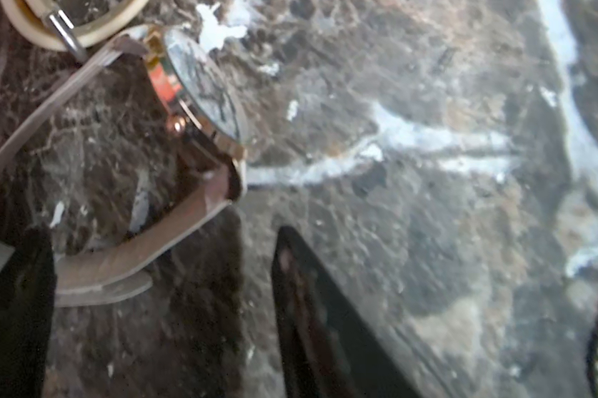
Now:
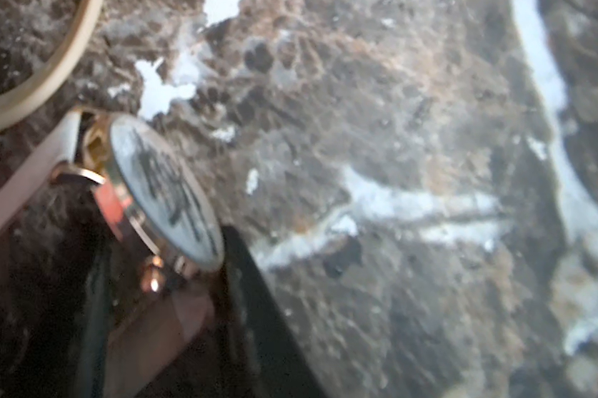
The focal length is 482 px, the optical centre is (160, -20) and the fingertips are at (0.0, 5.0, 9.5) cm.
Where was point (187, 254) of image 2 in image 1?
[221, 130]
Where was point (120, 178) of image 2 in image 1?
[172, 71]
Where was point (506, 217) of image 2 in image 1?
[517, 154]
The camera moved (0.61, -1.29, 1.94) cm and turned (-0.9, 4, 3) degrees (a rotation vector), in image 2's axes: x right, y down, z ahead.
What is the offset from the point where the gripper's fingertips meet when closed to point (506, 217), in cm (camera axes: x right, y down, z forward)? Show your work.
Same point in image 1: (517, 154)
Lens distortion: small
Without the rotation = (517, 154) rotated by (0.9, -4, -3) degrees = (474, 120)
Shift in y = 120 − 217 = -97 px
Pixels from centre = 120 − (-20) = 140 px
Depth = (focal length × move down − pixels from centre × move ahead) / shift = (482 × (-1.29) − 140 × 1.94) / (-97) = (-621.78 − 271.6) / (-97) = -893.38 / (-97) = 9.2 cm
Right of the camera ≈ 6.7 cm
Down from the camera ≈ 4.3 cm
From the fingertips = (right, down, depth) − fingertips = (6.7, 4.3, 9.2) − (0.0, 5.0, 9.5) = (6.7, -0.7, -0.3) cm
Between the fingers? no
